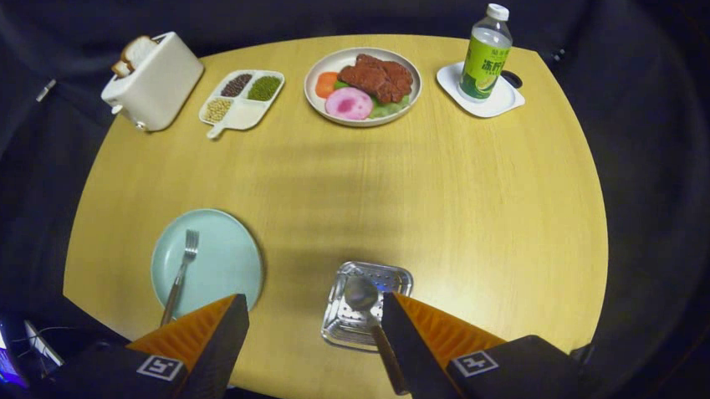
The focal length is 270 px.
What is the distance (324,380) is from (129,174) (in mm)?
590

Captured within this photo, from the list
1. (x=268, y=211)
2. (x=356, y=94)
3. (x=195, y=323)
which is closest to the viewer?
(x=195, y=323)

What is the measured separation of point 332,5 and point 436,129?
1.339ft

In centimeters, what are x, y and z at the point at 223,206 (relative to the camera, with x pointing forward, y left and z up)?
(39.6, 20.5, -1.3)

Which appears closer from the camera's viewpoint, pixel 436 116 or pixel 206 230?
pixel 206 230

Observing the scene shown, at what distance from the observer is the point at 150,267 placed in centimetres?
36.2

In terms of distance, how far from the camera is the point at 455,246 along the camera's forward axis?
1.129ft

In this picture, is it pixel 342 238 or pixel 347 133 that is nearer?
pixel 342 238

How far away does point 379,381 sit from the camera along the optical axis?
11.09 inches

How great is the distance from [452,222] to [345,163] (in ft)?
0.597

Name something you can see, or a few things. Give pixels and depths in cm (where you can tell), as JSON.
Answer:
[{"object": "round wooden table", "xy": [444, 200], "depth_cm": 37.0}, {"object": "white toaster", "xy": [155, 80], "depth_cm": 39.5}, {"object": "metal fork", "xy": [186, 258], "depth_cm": 35.8}, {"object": "wire cutlery holder", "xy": [347, 333]}, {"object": "white tray", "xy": [500, 103], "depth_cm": 41.1}, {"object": "pale green plate", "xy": [224, 259], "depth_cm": 35.7}]

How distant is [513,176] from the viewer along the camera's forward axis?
373 mm

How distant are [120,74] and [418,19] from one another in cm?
69.1

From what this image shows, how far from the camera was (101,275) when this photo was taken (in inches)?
14.05

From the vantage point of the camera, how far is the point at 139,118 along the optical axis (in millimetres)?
421

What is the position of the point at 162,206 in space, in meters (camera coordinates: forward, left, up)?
(0.406, 0.343, -0.016)

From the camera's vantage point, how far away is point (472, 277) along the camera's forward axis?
1.067ft

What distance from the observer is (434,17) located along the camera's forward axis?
0.494 metres
